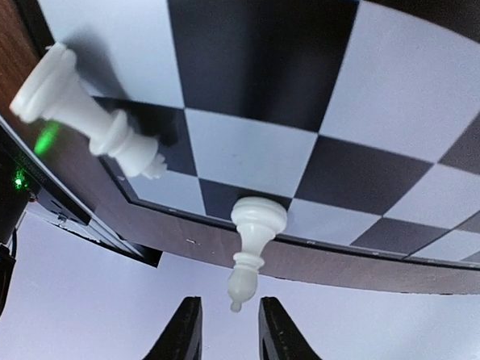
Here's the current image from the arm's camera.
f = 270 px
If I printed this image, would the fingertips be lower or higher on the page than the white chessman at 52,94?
In the image, the fingertips appear lower than the white chessman at 52,94.

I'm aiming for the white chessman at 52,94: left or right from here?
Left, judging by the image.

